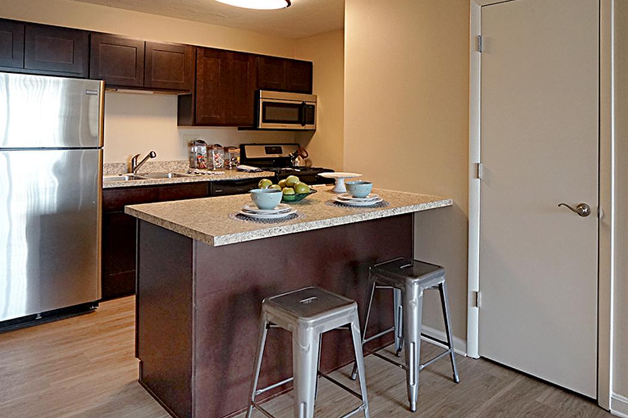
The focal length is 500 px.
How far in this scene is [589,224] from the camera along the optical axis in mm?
2374

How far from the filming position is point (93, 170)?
355cm

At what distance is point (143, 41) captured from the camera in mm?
4112

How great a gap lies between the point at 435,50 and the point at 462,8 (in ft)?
0.89

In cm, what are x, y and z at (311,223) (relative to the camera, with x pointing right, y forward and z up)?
(-1, 218, -6)

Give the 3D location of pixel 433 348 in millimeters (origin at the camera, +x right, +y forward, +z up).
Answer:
(750, 3078, -874)

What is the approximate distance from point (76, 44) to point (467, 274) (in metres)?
3.25

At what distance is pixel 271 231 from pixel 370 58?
1.91 m

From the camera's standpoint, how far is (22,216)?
10.7 feet

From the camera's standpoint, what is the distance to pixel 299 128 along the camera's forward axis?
518cm

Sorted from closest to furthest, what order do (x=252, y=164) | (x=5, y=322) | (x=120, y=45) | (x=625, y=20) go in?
1. (x=625, y=20)
2. (x=5, y=322)
3. (x=120, y=45)
4. (x=252, y=164)

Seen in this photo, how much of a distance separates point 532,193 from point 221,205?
64.6 inches

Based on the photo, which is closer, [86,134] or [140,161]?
[86,134]

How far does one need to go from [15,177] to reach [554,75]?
3238mm

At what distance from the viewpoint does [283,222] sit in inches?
85.0

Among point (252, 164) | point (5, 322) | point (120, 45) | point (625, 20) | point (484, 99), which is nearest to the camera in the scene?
point (625, 20)

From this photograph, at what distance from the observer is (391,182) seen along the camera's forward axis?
3378mm

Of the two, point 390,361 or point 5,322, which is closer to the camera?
point 390,361

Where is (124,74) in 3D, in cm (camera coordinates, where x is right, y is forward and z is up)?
(-152, 403, 108)

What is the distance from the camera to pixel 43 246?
337cm

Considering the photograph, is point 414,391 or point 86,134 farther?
point 86,134

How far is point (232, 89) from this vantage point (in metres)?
4.69

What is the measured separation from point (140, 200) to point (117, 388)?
1.79 metres
